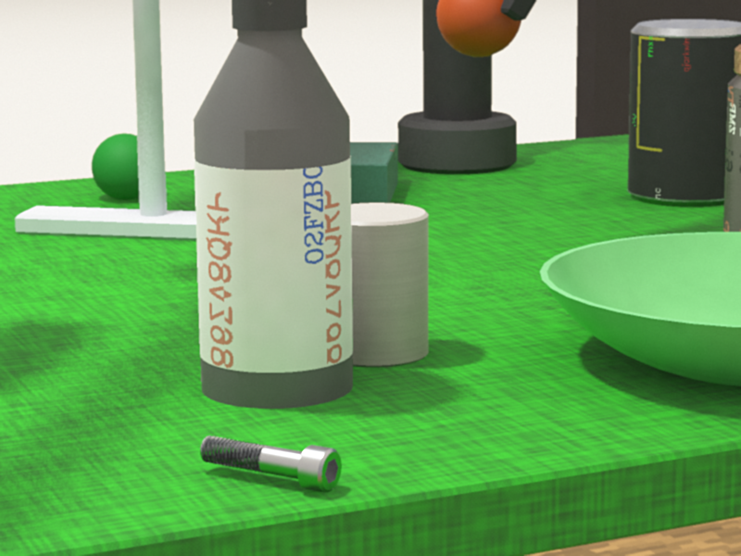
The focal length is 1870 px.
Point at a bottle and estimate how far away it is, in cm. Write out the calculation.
Pixel: (273, 220)
Edges: (195, 205), (350, 203)
Apparent span = √((350 - 195)² + (205 - 203)²) = 155 px
Physical span ≈ 6.2 cm
Depth = focal length × physical span / apparent span = 1870 × 6.2 / 155 = 74.8 cm
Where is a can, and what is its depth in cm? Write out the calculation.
Pixel: (680, 110)
Edges: (680, 205), (686, 19)
Apparent span = √((686 - 680)² + (205 - 19)²) = 186 px
Physical span ≈ 11.7 cm
Depth = focal length × physical span / apparent span = 1870 × 11.7 / 186 = 117.6 cm
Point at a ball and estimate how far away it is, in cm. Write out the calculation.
Pixel: (117, 166)
Edges: (113, 135), (115, 198)
Apparent span = √((115 - 113)² + (198 - 135)²) = 63 px
Physical span ≈ 4.0 cm
Depth = focal length × physical span / apparent span = 1870 × 4.0 / 63 = 118.7 cm
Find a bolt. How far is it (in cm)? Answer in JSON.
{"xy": [277, 461], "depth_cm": 65.4}
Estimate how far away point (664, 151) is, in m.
1.156
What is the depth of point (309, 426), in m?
0.725
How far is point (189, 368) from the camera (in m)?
0.809
